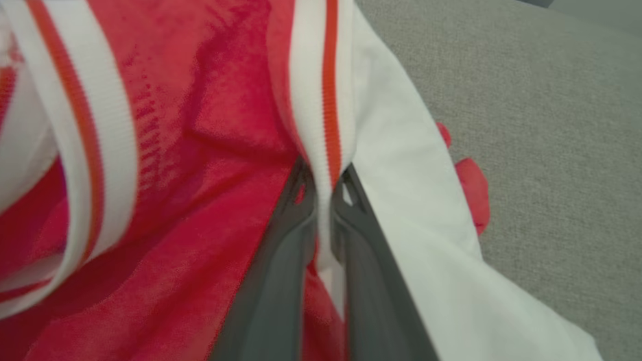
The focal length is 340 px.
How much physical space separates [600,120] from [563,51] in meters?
0.067

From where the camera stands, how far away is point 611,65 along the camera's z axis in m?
0.254

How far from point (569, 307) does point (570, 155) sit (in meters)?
0.090

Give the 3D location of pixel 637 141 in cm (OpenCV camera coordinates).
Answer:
(20.9, -2.5, 21.8)

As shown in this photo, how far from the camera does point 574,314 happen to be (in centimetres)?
16.6

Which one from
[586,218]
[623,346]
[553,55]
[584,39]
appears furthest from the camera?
[584,39]

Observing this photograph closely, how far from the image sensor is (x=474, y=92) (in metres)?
0.215

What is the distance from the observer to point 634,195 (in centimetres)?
19.9

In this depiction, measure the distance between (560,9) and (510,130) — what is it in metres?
0.530

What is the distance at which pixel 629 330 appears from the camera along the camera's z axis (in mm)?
167

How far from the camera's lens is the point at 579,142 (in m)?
0.209

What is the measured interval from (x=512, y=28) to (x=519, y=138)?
4.50 inches

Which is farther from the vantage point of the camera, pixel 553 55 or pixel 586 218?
pixel 553 55

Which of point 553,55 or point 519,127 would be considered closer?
point 519,127

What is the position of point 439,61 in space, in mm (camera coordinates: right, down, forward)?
(81, -82, 223)

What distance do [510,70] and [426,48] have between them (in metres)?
0.061

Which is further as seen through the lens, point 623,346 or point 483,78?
point 483,78

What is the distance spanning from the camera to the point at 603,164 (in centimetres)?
20.5

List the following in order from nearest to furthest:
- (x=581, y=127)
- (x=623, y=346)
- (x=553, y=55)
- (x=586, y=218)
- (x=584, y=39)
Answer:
(x=623, y=346) < (x=586, y=218) < (x=581, y=127) < (x=553, y=55) < (x=584, y=39)

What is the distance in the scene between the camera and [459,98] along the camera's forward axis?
210 mm

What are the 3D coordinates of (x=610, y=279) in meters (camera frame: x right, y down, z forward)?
(0.148, 0.051, 0.176)

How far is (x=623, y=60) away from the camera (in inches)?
10.29

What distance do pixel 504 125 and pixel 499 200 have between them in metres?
0.053
